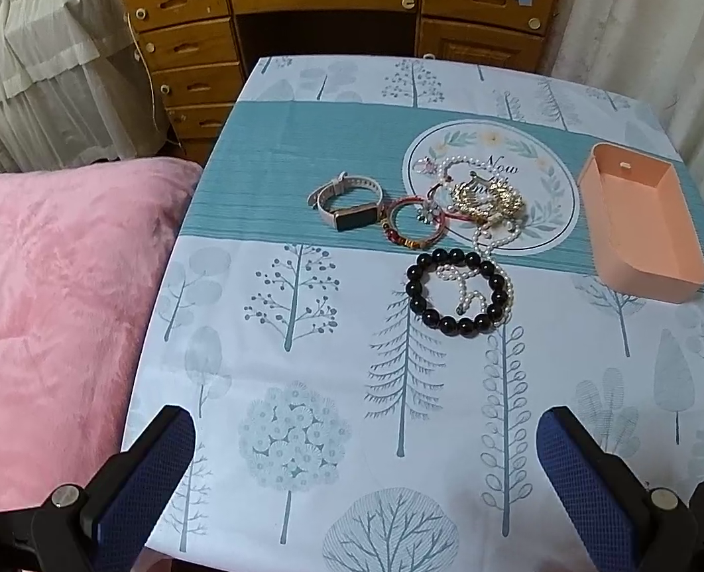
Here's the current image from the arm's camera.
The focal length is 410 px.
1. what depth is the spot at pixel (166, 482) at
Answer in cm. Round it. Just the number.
9
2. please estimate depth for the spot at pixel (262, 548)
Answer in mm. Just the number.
261
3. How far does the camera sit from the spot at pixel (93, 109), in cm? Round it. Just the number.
107
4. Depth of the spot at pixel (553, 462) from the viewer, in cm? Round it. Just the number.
9
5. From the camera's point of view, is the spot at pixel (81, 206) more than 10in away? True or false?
True
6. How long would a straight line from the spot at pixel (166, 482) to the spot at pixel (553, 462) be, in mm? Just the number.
104
